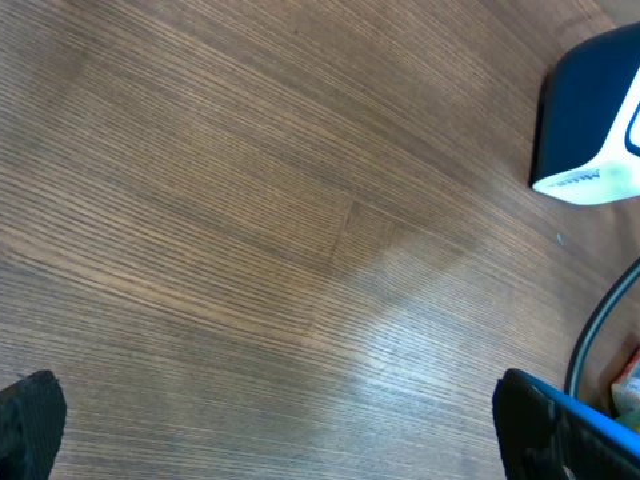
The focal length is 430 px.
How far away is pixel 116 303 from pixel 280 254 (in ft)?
0.298

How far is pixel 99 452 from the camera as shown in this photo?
19.5 cm

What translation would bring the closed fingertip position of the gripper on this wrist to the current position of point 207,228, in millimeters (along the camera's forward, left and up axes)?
(129, 50, 40)

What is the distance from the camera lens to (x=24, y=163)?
17.9cm

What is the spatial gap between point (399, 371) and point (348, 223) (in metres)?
0.106

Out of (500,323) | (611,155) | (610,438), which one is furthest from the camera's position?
(500,323)

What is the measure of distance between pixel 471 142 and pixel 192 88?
0.209m

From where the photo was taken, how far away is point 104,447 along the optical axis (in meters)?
0.196

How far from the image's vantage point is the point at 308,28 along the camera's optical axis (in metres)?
0.258

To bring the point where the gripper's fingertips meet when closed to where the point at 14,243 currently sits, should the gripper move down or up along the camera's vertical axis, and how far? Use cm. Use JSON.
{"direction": "up", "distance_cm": 3.3}

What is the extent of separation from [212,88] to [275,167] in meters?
0.054

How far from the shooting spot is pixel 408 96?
0.299 metres

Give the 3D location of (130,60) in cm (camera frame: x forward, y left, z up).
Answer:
(20.3, 9.3, 8.8)

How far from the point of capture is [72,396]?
189mm

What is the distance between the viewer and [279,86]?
0.809ft

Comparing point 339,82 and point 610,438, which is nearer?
point 610,438

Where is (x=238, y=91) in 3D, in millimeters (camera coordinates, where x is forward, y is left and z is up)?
(233, 45, 81)

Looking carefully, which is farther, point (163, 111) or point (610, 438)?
point (163, 111)

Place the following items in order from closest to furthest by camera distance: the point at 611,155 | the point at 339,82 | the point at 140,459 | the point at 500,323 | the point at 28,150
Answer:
the point at 28,150 < the point at 140,459 < the point at 339,82 < the point at 611,155 < the point at 500,323

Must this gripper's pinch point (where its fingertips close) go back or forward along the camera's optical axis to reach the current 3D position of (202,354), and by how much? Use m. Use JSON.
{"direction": "forward", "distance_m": 0.127}

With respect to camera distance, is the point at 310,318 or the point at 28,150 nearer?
the point at 28,150

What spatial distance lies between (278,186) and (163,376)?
0.119m

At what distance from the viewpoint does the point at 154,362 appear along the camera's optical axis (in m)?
0.208

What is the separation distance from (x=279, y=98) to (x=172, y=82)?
0.061 m

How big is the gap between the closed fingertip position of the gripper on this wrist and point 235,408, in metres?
0.153

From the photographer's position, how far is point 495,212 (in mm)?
345

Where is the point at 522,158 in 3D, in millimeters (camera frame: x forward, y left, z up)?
(363, -162, 66)
